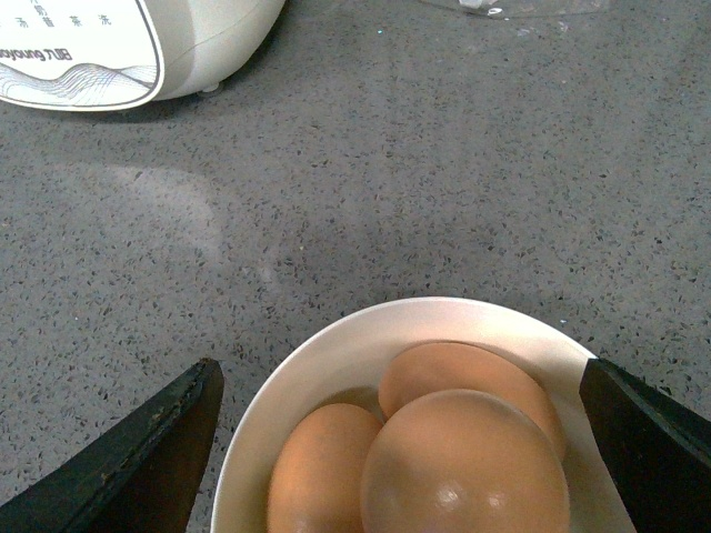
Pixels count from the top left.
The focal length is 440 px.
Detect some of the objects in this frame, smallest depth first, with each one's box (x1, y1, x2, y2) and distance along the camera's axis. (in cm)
1. brown egg: [361, 390, 570, 533]; 10.1 cm
2. brown egg: [267, 403, 382, 533]; 11.5 cm
3. brown egg: [379, 342, 567, 460]; 12.9 cm
4. white bowl: [211, 298, 635, 533]; 13.6 cm
5. white kitchen appliance: [0, 0, 284, 111]; 22.4 cm

